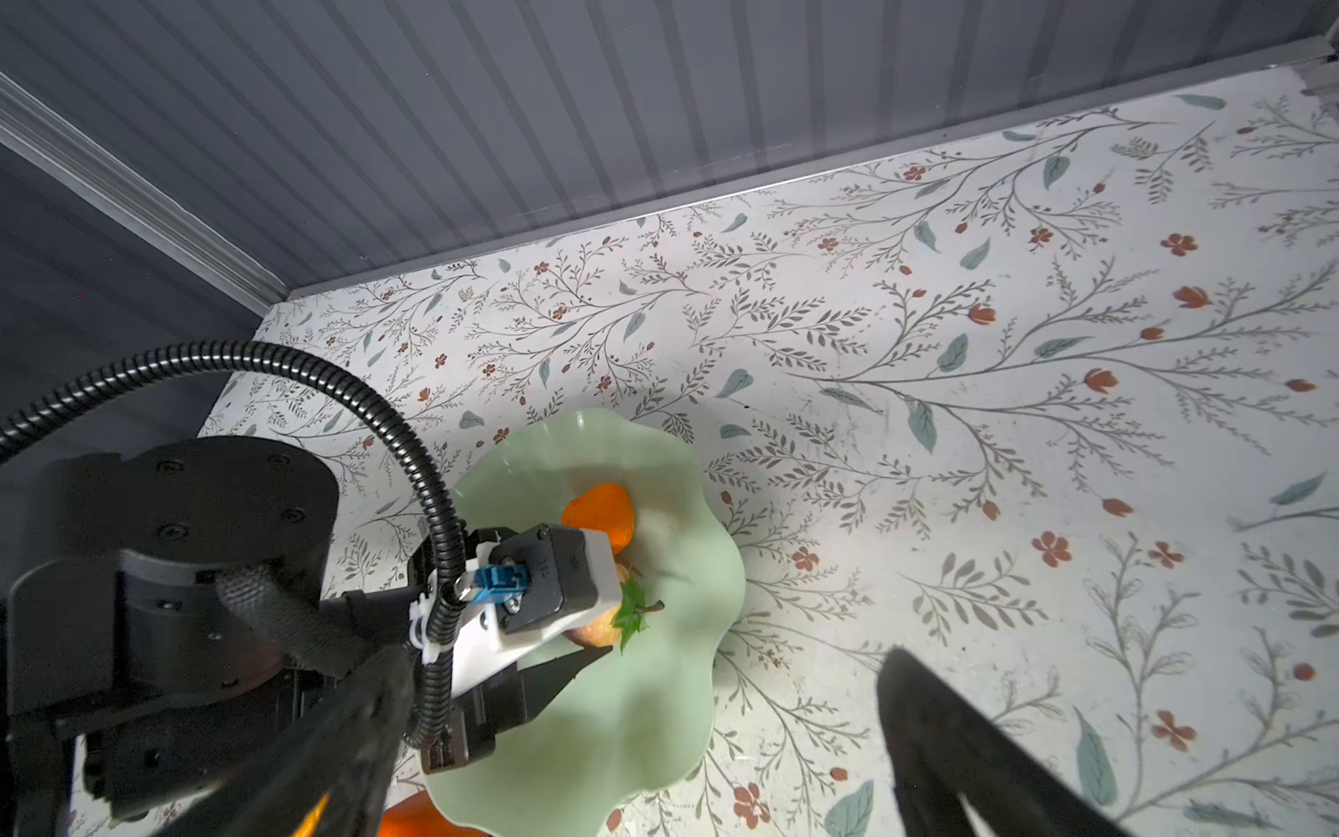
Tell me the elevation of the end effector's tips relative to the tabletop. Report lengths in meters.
0.216
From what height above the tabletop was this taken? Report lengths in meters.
0.315
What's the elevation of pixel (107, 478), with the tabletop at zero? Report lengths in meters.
0.251
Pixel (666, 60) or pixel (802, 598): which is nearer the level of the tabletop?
pixel (802, 598)
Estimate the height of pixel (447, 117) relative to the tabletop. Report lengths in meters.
0.124
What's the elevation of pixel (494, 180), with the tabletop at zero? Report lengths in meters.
0.050
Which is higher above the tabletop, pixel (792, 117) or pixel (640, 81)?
pixel (640, 81)
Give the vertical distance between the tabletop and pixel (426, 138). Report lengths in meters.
0.114
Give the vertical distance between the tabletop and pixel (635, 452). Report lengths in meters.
0.047
